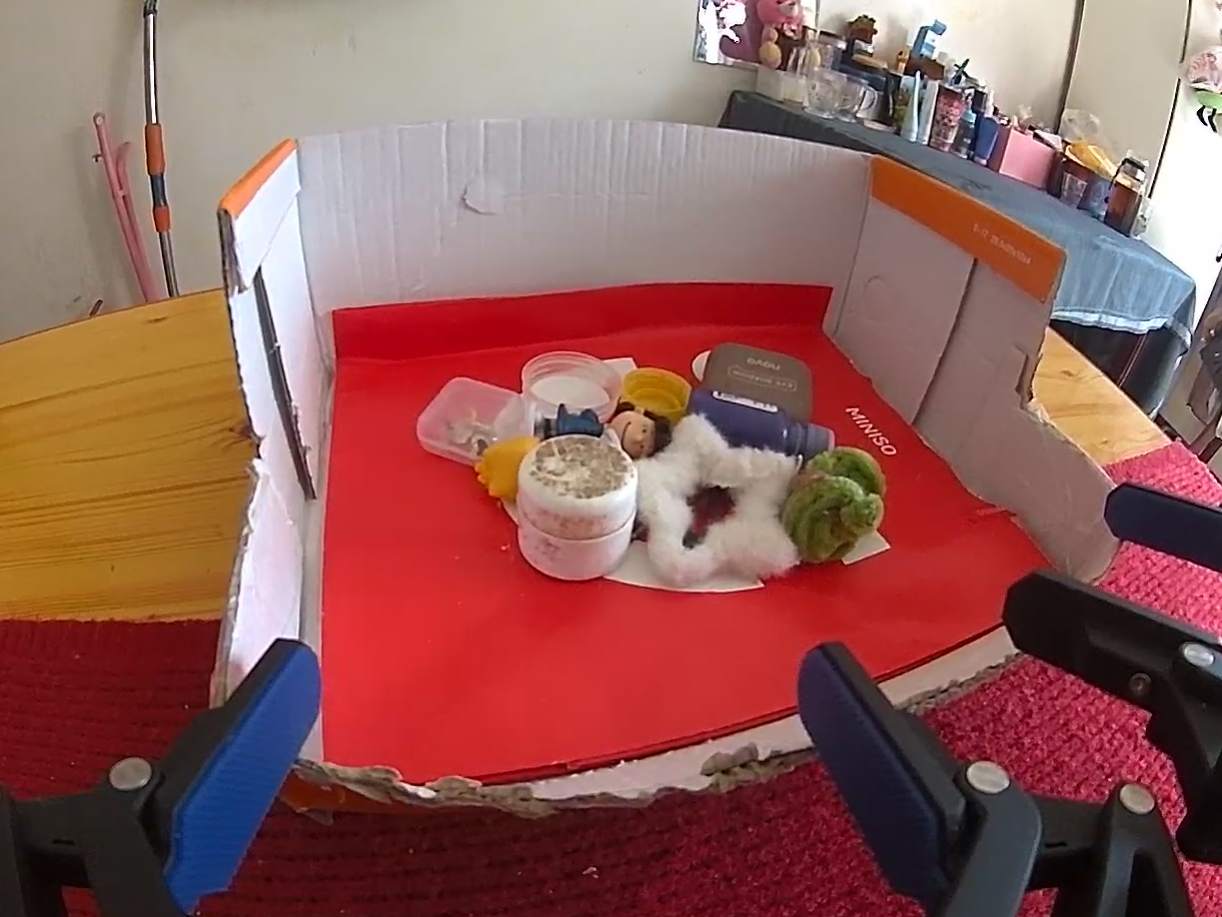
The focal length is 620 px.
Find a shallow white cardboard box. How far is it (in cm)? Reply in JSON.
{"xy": [578, 204], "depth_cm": 24.6}
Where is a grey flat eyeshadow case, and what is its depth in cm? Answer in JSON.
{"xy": [759, 379], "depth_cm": 24.3}
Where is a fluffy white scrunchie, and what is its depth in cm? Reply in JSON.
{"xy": [719, 515], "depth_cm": 19.5}
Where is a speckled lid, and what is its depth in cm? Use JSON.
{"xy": [578, 505], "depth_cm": 16.6}
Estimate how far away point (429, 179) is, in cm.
22.4
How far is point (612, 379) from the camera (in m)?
0.255
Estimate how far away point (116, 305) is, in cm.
102.6
